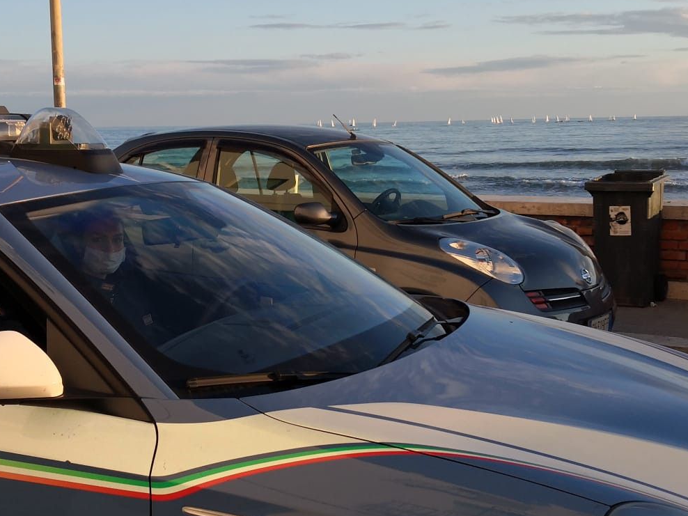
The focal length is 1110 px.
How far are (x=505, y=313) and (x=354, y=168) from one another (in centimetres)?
394

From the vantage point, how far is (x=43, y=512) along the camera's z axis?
96.9 inches

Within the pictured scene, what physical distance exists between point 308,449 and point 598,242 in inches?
306

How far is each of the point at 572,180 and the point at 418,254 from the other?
33.4m

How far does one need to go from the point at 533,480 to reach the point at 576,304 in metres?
4.78

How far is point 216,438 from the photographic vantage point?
2.39 metres

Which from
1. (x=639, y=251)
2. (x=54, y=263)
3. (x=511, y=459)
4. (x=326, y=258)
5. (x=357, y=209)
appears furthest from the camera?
(x=639, y=251)

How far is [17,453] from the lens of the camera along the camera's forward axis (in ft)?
8.20

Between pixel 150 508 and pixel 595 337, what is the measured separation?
1.66 meters

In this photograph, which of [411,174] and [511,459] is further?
[411,174]

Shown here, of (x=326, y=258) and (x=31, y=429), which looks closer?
(x=31, y=429)

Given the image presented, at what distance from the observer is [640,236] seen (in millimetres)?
9576

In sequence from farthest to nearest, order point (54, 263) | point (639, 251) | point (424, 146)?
point (424, 146) → point (639, 251) → point (54, 263)

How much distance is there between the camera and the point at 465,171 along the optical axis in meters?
45.0

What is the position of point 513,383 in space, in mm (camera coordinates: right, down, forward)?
(414, 308, 2740)

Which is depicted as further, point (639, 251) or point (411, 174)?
point (639, 251)

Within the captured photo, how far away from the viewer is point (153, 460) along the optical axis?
2.39m

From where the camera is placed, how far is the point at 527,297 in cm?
663

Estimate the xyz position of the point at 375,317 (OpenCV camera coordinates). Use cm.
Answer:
(9, 17, 322)

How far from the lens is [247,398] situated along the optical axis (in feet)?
8.22

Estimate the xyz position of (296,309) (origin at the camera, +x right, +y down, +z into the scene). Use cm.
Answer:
(-13, 14, 307)

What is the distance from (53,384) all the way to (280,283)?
910 millimetres

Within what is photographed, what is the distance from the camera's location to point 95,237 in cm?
293
